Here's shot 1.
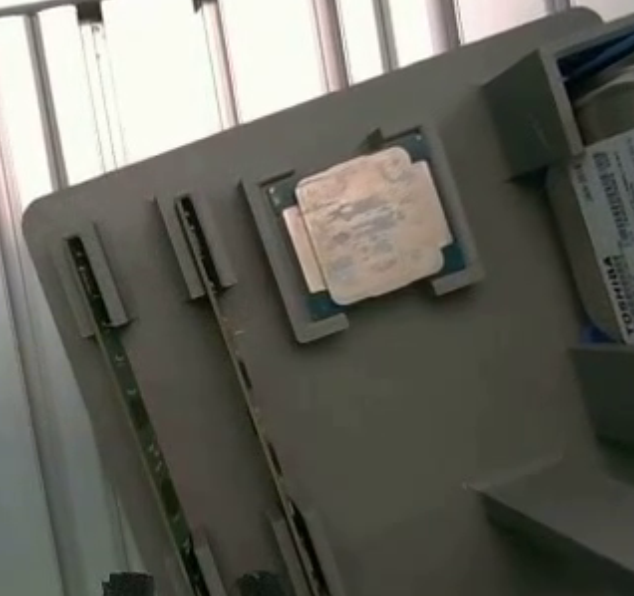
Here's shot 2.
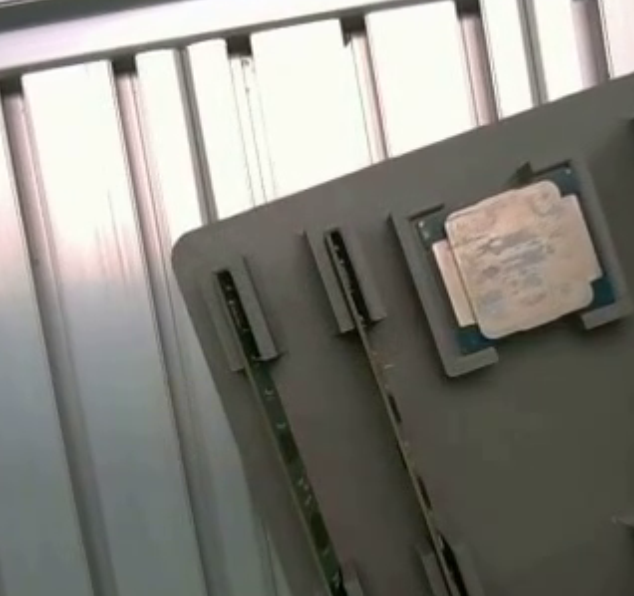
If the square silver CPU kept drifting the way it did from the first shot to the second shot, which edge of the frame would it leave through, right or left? Right
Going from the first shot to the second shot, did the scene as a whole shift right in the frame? Yes
